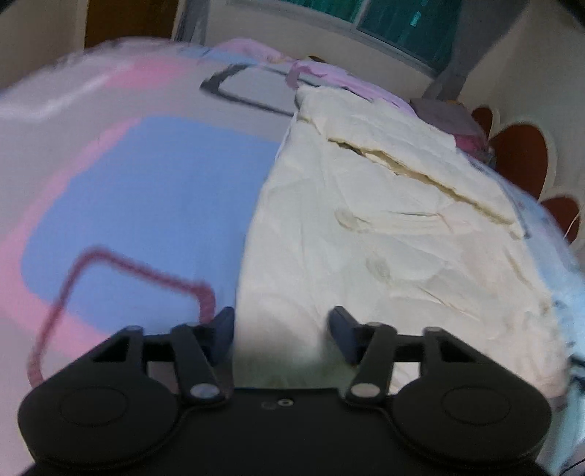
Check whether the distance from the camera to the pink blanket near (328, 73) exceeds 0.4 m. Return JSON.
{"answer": true}

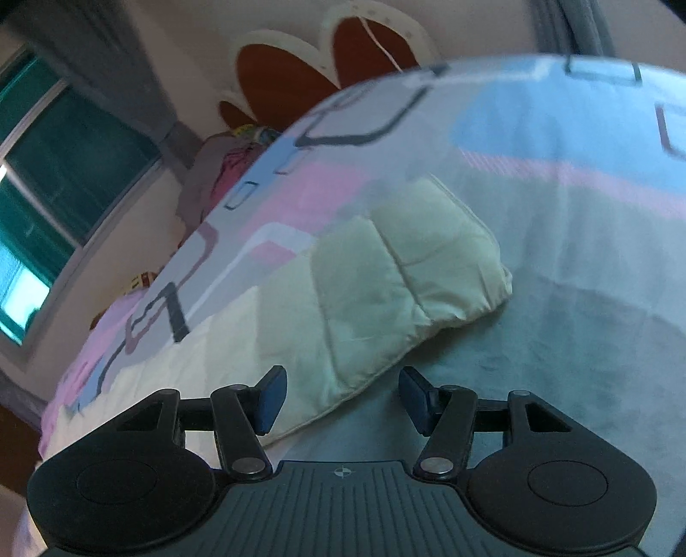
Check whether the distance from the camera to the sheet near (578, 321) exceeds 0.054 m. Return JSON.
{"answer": true}

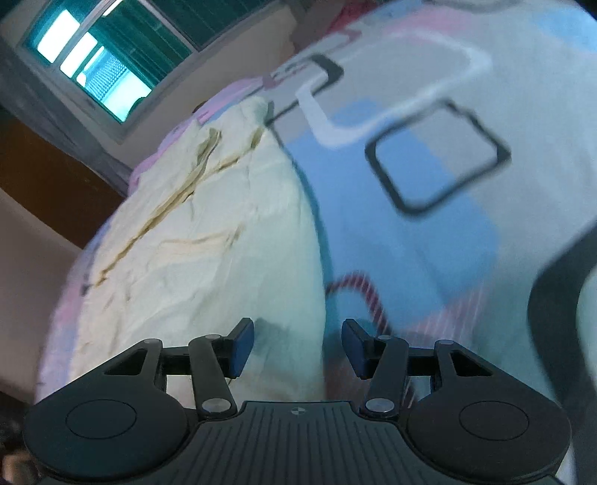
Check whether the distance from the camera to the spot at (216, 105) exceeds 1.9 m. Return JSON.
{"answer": false}

